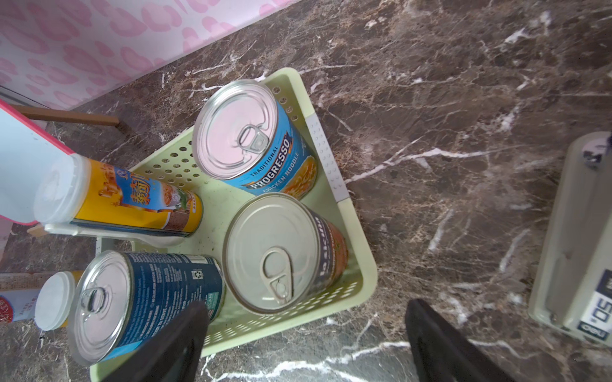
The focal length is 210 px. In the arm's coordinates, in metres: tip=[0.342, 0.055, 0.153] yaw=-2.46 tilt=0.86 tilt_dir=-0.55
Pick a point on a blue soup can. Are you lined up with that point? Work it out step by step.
Blue soup can: at (134, 289)
Going straight down, the gripper lands at: (335, 299)
Error right in the image ≈ -0.166 m
Error up in the image ≈ 0.001 m
Image right, in the arm's axes = (cos(yaw), sin(yaw)) = (cos(-2.46), sin(-2.46)) = (-0.777, -0.630)
Image up, in the arm's axes = (-sin(yaw), cos(yaw)) = (0.630, -0.777)
Move = error right × image right + error up × image up = -0.166 × (-0.777, -0.630) + 0.001 × (0.630, -0.777) = (0.130, 0.104) m
New position = tip + move = (0.342, 0.055) + (0.130, 0.104) = (0.472, 0.159) m
Distance to move = √(0.130² + 0.104²) = 0.166 m
Lined up (within 0.02 m)? 0.166 ≥ 0.02, so no
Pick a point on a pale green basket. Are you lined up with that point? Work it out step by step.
Pale green basket: at (169, 171)
Going straight down, the gripper lands at: (335, 299)
Error right in the image ≈ -0.229 m
Error up in the image ≈ 0.134 m
Image right, in the arm's axes = (cos(yaw), sin(yaw)) = (cos(-2.46), sin(-2.46)) = (-0.777, -0.630)
Image up, in the arm's axes = (-sin(yaw), cos(yaw)) = (0.630, -0.777)
Move = error right × image right + error up × image up = -0.229 × (-0.777, -0.630) + 0.134 × (0.630, -0.777) = (0.262, 0.040) m
New position = tip + move = (0.342, 0.055) + (0.262, 0.040) = (0.604, 0.095) m
Distance to move = √(0.262² + 0.040²) = 0.265 m
Lined up (within 0.02 m)? 0.265 ≥ 0.02, so no
